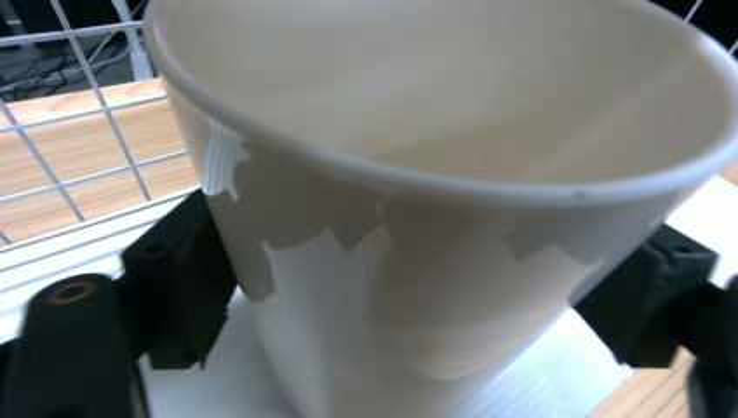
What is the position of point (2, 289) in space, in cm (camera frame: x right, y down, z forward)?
(-12.6, 2.8, 12.9)

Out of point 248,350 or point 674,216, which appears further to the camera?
point 674,216

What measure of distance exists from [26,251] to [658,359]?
19.8 centimetres

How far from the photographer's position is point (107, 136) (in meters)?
0.21

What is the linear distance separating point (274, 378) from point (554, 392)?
0.09 meters

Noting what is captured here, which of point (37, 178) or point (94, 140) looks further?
point (94, 140)

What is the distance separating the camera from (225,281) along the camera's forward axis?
83mm

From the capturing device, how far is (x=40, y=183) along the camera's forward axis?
186 millimetres

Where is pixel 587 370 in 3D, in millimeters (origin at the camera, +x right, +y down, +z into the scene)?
(72, 53, 124)

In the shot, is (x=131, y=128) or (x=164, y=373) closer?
(x=164, y=373)

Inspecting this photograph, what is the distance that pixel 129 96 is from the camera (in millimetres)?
246

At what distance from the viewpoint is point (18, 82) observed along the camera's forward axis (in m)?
1.39

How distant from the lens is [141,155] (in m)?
0.20

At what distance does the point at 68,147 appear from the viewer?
0.673ft

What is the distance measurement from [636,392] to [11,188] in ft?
0.94

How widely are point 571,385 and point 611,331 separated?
0.05 metres

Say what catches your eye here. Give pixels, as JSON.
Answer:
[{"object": "white paper cup", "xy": [436, 216]}]

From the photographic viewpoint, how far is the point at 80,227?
14.9cm
